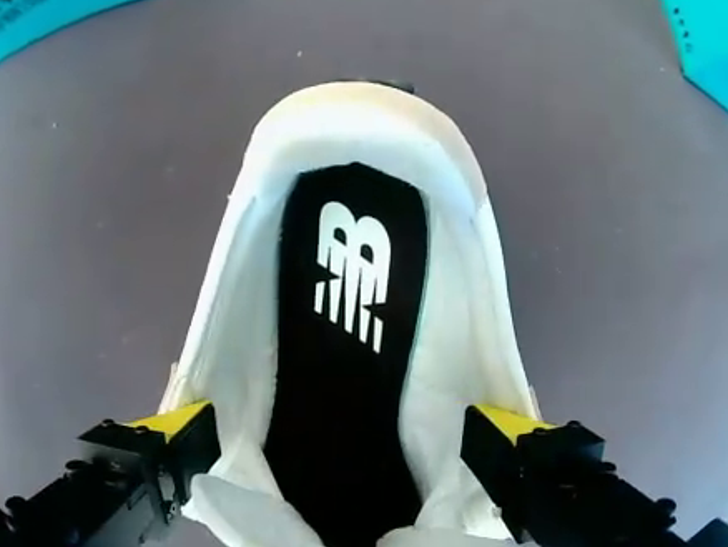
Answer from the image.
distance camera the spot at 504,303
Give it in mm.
96 millimeters
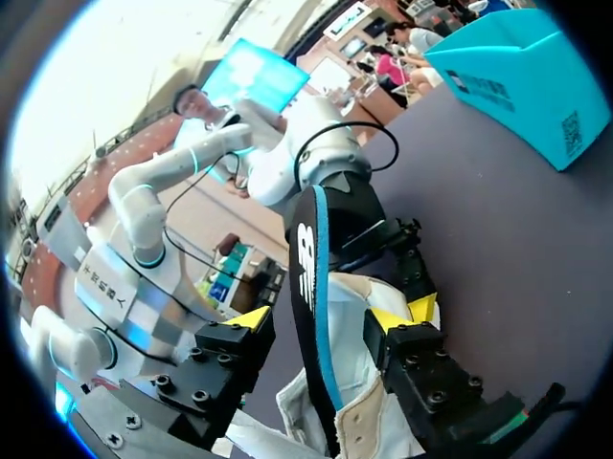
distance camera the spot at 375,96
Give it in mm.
2243 millimeters
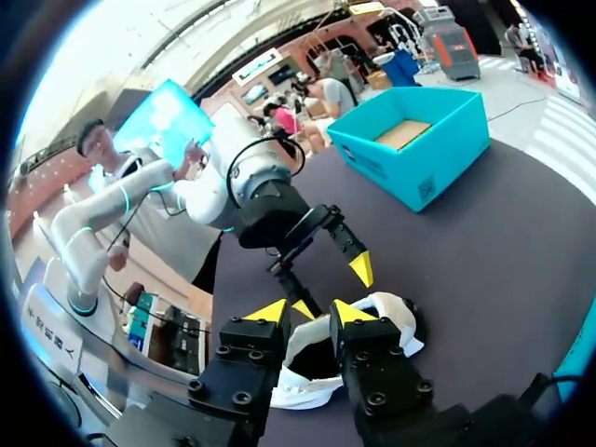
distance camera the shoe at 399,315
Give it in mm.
170 millimeters
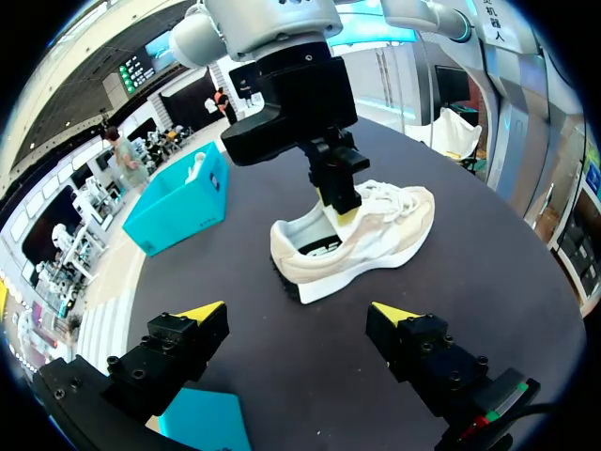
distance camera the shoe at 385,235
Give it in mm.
246 millimeters
